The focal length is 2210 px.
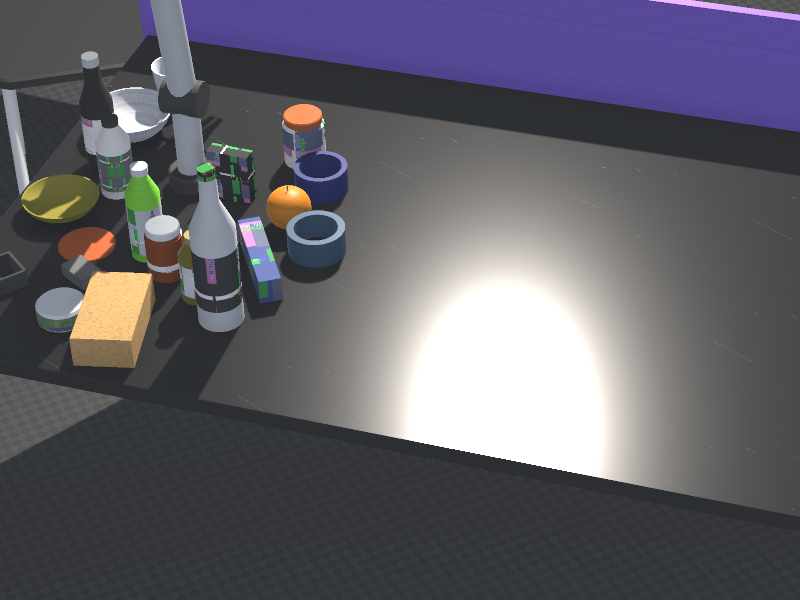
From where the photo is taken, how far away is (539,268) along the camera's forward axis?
12.288ft

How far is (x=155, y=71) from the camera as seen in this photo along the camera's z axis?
163.68 inches

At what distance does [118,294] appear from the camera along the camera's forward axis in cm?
363.3

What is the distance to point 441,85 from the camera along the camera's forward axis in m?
4.212

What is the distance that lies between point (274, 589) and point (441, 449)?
1.090m

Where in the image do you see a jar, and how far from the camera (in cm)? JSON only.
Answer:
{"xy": [302, 132], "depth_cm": 394.2}

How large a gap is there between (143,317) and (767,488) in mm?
1052

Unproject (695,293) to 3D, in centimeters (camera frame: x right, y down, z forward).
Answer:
(49.1, -1.1, 367.7)

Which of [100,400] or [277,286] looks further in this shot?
[100,400]

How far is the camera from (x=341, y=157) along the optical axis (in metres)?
3.944

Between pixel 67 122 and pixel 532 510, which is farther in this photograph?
pixel 67 122

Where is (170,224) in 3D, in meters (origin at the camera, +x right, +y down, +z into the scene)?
(-0.384, -0.126, 3.703)

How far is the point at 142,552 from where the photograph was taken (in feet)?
14.688

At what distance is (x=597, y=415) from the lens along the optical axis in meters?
3.441

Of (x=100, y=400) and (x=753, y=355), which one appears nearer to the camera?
(x=753, y=355)

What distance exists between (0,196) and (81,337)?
2030 millimetres

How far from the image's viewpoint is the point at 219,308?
142.00 inches

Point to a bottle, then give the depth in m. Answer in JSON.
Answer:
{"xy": [215, 258], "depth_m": 3.545}

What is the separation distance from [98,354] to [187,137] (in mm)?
510
